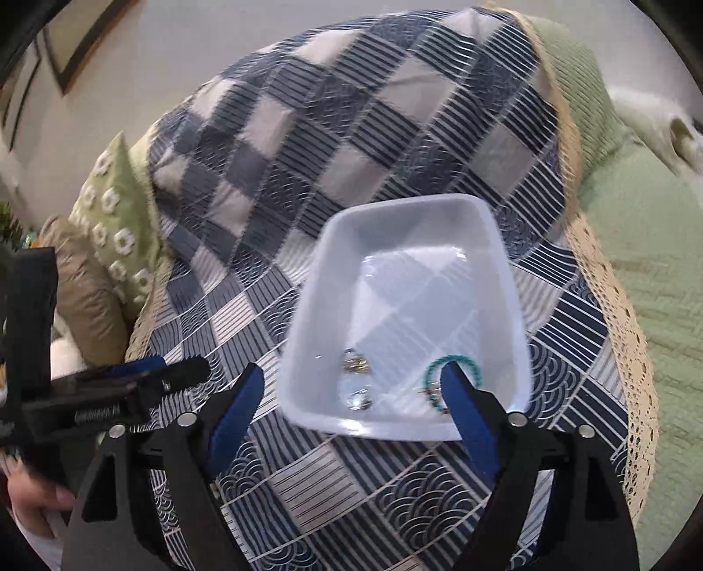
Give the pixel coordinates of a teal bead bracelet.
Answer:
(472,371)

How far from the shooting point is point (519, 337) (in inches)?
7.14

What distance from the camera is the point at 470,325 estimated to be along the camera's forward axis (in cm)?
27.3

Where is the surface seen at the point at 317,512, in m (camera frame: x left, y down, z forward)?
(0.031, 0.209, 0.192)

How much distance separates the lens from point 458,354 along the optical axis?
0.26 m

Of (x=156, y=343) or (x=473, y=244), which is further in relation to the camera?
(x=156, y=343)

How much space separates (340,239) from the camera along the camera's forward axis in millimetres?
352

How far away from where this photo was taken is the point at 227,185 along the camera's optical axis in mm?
371

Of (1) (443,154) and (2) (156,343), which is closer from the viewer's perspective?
(1) (443,154)

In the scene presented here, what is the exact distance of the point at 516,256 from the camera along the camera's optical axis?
299 millimetres

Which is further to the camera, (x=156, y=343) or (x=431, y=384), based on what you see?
(x=156, y=343)

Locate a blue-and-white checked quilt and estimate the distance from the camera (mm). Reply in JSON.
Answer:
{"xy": [308, 145], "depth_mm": 318}

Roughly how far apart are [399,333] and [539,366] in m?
0.16

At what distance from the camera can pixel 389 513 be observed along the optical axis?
0.18 m

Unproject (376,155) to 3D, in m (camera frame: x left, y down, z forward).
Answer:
(-0.034, -0.173, 0.311)

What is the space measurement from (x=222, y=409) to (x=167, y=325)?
0.48 metres

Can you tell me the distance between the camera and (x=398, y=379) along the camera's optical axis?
263 millimetres

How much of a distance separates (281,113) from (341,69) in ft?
0.33

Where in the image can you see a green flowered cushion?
[114,233]

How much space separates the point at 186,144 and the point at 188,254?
212 millimetres

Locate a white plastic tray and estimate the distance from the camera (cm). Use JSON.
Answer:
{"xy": [497, 264], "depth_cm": 23.1}
